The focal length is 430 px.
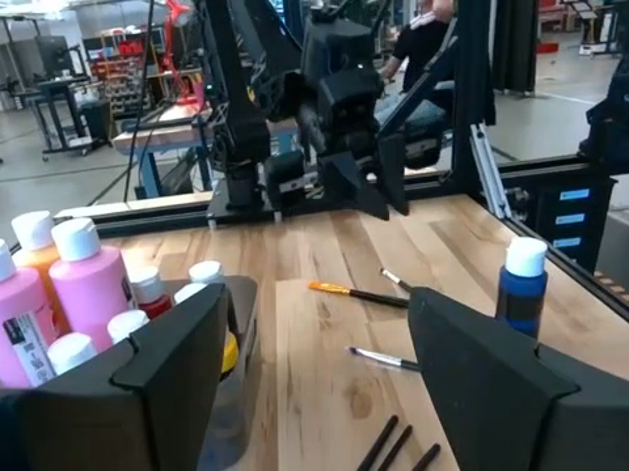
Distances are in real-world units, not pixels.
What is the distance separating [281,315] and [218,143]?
321mm

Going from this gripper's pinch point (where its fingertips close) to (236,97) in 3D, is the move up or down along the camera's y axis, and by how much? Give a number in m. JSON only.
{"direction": "up", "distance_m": 0.222}

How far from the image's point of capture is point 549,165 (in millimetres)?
713

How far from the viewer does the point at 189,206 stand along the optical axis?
0.73 m

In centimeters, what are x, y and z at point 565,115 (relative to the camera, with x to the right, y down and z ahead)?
(210.7, -101.2, 373.4)

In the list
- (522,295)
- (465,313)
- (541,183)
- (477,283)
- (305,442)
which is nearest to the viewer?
(465,313)

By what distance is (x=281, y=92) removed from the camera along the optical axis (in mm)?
488

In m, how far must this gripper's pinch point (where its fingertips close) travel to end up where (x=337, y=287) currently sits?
0.37

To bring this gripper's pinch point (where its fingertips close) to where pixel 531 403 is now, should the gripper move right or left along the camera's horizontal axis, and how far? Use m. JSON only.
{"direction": "right", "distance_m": 0.030}

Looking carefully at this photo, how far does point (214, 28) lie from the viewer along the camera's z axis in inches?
23.01

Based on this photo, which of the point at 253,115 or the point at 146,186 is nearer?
the point at 253,115

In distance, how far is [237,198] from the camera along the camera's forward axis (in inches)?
26.81

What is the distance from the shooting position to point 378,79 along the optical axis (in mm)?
408

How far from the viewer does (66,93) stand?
465.9 cm

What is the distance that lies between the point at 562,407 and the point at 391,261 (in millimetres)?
470

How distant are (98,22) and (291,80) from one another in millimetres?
5234

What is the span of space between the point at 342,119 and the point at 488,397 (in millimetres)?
365

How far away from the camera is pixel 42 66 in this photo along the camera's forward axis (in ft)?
14.85

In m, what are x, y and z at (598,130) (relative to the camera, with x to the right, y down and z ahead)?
(0.445, -0.166, 0.700)

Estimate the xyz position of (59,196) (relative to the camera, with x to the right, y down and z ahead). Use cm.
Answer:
(-223.9, -34.1, 354.8)

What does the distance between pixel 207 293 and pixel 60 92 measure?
5.66 m

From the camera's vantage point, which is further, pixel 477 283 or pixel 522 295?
pixel 477 283

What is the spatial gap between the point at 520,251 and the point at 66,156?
5.43m

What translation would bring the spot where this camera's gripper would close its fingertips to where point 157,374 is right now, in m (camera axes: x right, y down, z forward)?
(-0.025, 0.001, -0.048)

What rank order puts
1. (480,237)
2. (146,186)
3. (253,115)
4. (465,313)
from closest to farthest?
(465,313), (480,237), (253,115), (146,186)

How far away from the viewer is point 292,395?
337mm

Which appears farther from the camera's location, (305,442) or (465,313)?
(305,442)
